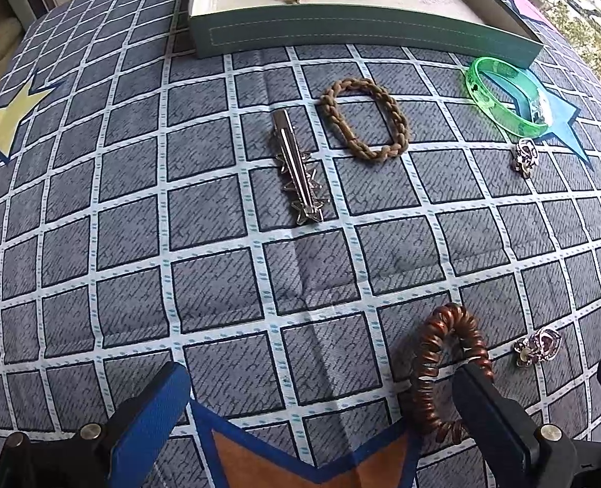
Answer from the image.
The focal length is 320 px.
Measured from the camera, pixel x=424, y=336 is 0.12 m away.
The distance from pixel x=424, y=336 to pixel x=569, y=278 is 0.12 m.
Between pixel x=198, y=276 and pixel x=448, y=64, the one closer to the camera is pixel x=198, y=276.
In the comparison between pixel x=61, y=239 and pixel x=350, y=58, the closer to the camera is pixel x=61, y=239.
